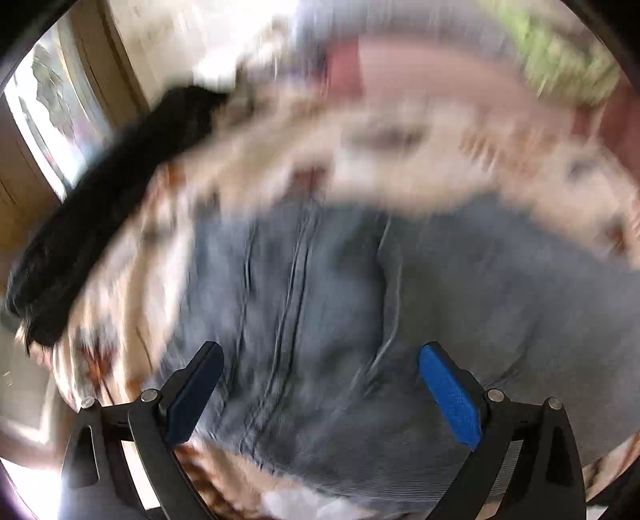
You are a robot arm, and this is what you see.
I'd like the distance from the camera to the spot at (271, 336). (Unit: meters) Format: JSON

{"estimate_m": 0.130}

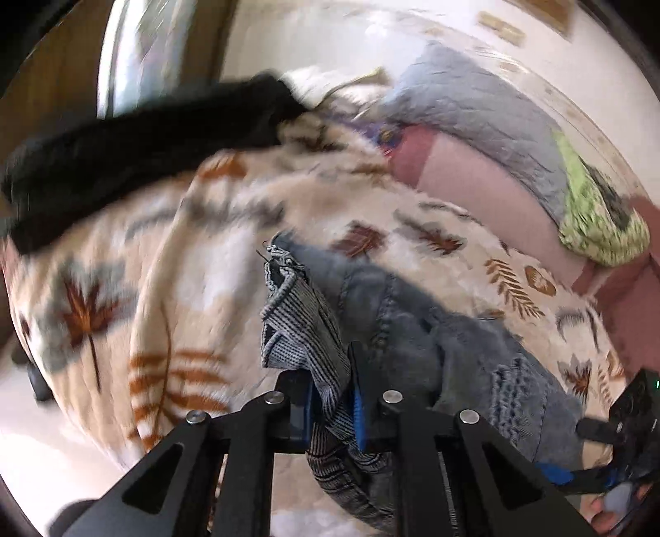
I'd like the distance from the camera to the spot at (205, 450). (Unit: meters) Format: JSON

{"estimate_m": 0.054}

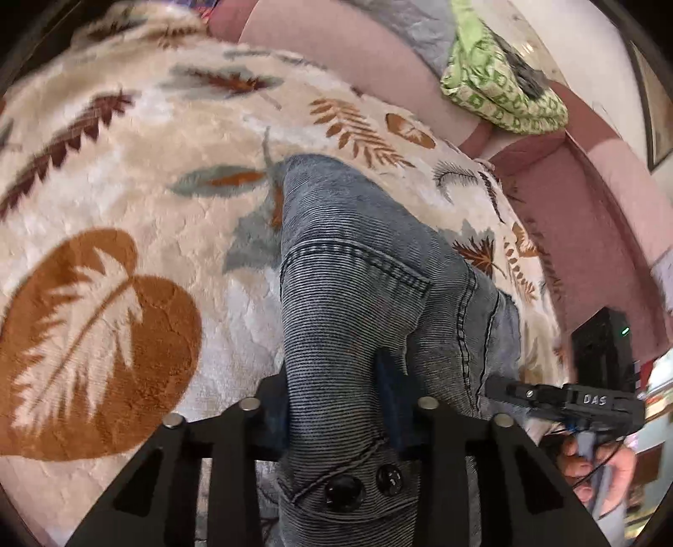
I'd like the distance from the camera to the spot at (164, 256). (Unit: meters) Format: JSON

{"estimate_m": 0.114}

